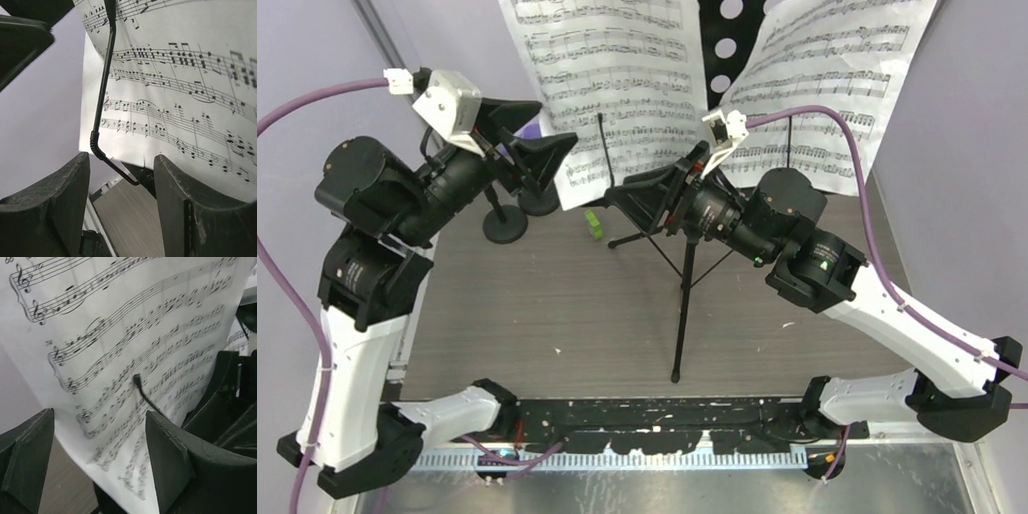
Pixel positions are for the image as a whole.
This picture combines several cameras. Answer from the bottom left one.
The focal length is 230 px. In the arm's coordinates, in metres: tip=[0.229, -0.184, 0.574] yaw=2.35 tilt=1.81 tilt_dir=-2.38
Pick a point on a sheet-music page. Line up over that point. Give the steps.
Sheet-music page: at (133, 337)
Going straight down, the gripper lands at: (106, 470)
Offset right in the image ≈ 0.027 m
Offset up in the image ≈ 0.049 m
Image right, in the arm's axes = (cos(yaw), sin(yaw)) = (cos(2.35), sin(2.35)) = (-0.703, 0.711)
Image up, in the arm's axes = (-sin(yaw), cos(yaw)) = (-0.711, -0.703)
Move = offset right * image right + offset up * image up = 0.027 * (-0.703, 0.711) + 0.049 * (-0.711, -0.703) = (-0.054, -0.015) m
Goal = tip + move = (0.229, -0.184) + (-0.054, -0.015) = (0.175, -0.199) m
Length of the move = sqrt((-0.054)^2 + (-0.015)^2) = 0.056 m
Lined up to begin with (within 0.02 m)? 0.056 >= 0.02, so no
